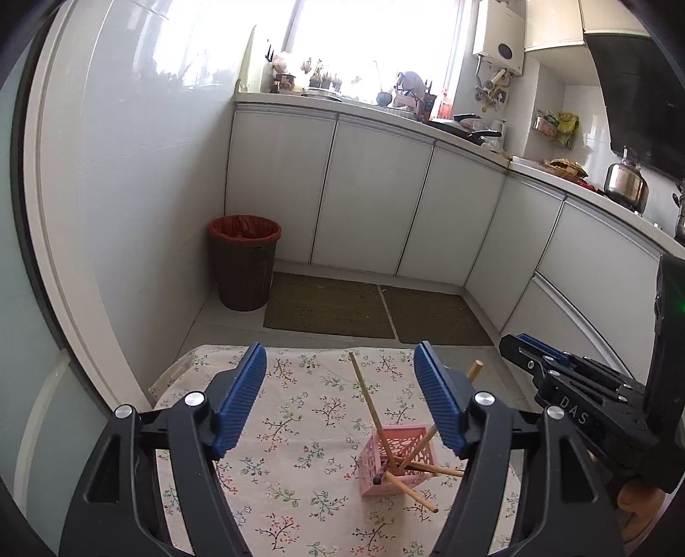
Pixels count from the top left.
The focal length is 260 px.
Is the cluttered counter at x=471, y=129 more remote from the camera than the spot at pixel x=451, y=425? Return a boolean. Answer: True
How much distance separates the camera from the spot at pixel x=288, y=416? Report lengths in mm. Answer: 372
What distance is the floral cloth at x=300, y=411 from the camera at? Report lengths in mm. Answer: 383
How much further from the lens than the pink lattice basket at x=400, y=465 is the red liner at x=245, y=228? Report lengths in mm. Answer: 724
